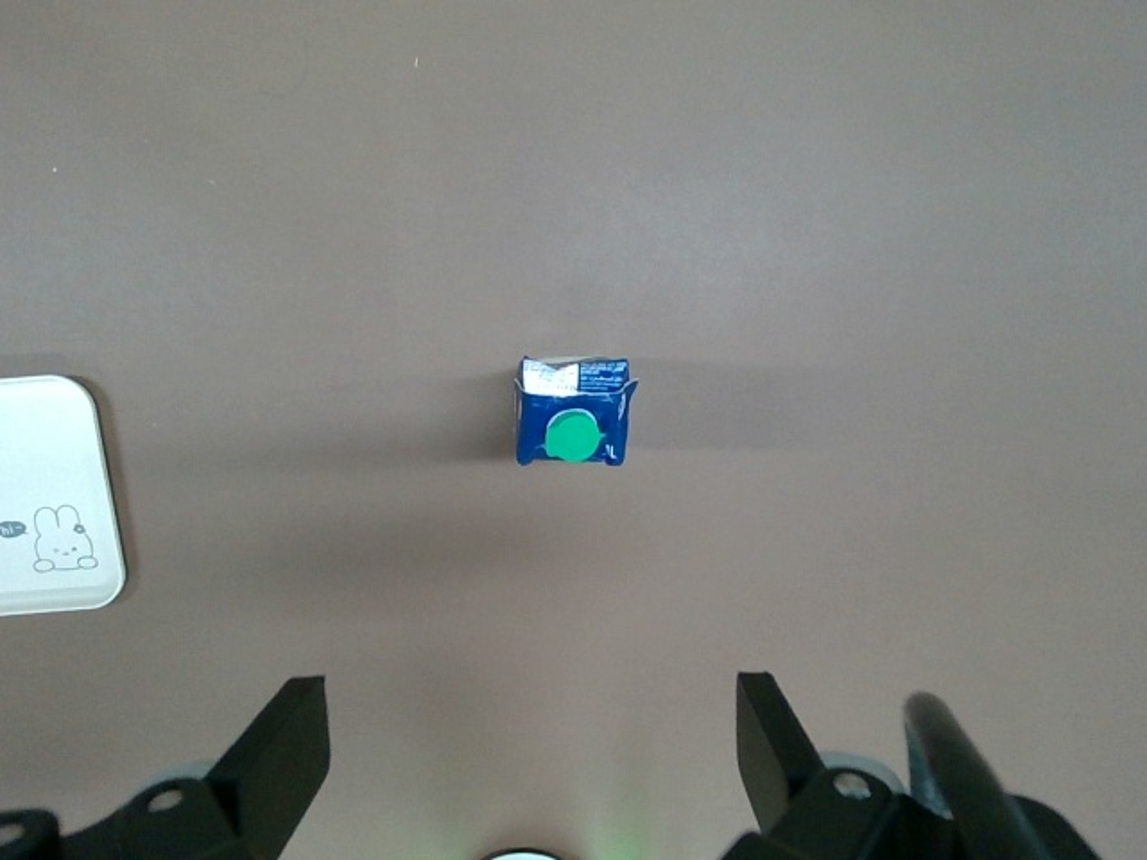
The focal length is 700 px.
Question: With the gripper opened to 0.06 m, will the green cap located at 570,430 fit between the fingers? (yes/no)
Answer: Yes.

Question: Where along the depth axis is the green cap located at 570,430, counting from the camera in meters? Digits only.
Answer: 0.426

